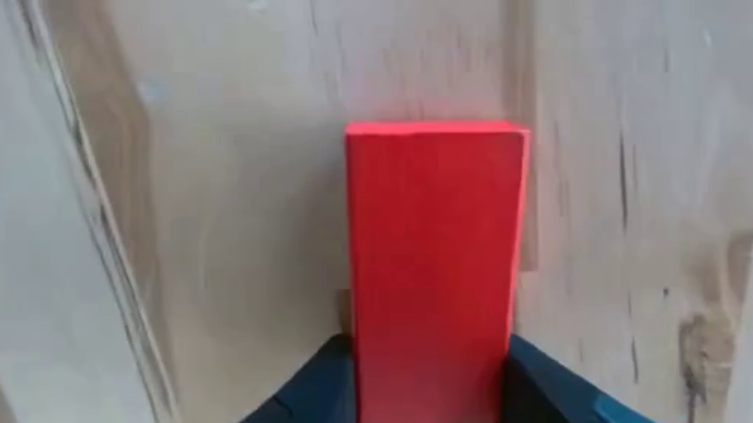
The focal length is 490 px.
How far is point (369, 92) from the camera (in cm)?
8.4
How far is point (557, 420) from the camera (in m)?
0.07
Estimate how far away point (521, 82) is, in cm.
8.2
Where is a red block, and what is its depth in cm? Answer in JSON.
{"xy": [434, 271], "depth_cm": 8.4}
